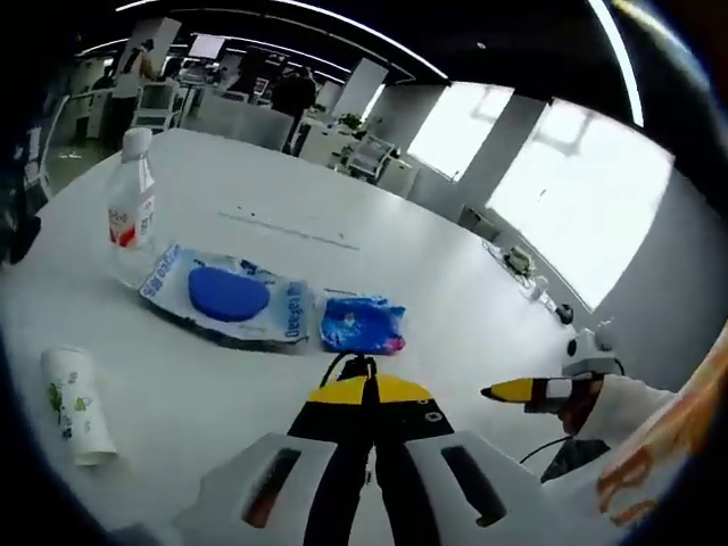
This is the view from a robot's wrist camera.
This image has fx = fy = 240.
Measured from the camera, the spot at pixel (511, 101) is 2.27 m away.
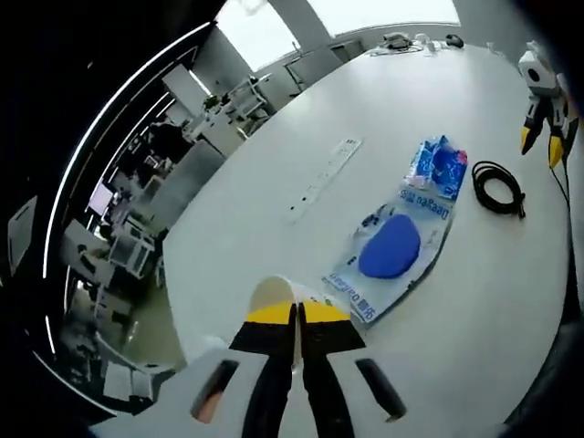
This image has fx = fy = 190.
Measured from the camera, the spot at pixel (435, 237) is 0.22 m away.
